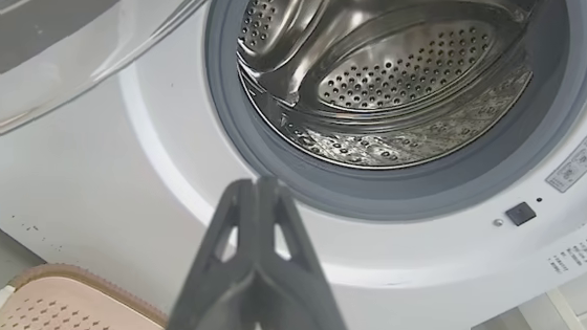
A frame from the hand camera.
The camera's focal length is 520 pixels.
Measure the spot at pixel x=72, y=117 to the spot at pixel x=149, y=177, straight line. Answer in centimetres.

9

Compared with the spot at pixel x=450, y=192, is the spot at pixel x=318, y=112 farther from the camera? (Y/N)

Y

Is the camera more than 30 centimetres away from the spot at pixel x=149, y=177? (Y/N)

Y

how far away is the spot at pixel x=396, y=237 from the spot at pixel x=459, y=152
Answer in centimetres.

11

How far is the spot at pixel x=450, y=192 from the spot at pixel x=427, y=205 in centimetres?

3

